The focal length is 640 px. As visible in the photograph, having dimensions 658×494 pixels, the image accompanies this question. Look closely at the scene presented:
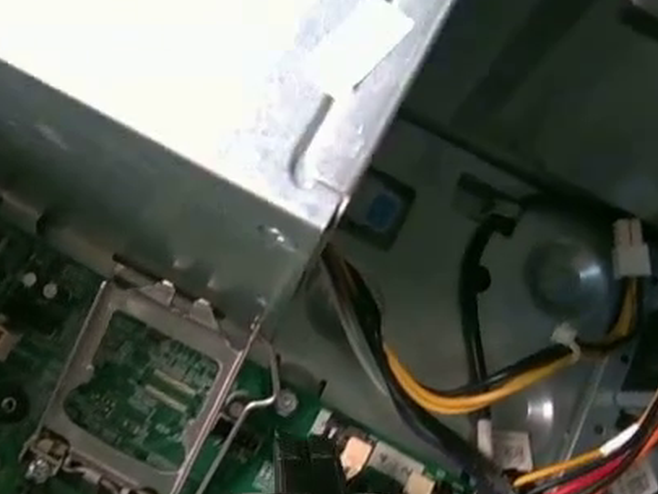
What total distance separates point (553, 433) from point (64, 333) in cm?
16.7

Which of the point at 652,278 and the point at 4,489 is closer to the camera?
the point at 4,489

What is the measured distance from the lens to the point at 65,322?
204mm

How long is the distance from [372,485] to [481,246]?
0.092 metres

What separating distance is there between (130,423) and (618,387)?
0.532 feet

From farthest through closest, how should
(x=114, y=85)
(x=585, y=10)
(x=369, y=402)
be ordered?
(x=369, y=402) > (x=585, y=10) > (x=114, y=85)

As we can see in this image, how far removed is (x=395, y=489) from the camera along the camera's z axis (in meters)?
0.199

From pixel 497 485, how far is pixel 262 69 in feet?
0.470

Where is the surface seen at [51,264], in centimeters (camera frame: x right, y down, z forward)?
(-9.3, 0.6, 20.7)

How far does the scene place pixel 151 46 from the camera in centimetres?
7.8

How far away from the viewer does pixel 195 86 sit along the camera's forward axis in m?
0.077

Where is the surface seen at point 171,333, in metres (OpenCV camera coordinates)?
(-0.051, 0.028, 0.205)

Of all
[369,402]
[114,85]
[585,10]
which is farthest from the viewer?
[369,402]

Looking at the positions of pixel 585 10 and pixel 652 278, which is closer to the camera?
pixel 585 10

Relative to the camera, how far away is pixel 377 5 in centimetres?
8.3

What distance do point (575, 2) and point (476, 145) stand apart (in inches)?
3.38

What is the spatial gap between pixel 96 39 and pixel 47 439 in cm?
15.2

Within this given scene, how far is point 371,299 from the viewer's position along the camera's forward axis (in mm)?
201

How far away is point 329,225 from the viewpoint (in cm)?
7.7

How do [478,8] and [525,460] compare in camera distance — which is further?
[525,460]

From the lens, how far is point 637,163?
203 millimetres

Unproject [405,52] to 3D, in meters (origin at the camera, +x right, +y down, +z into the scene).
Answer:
(0.010, -0.025, 0.082)

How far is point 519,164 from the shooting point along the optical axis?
23.8 cm
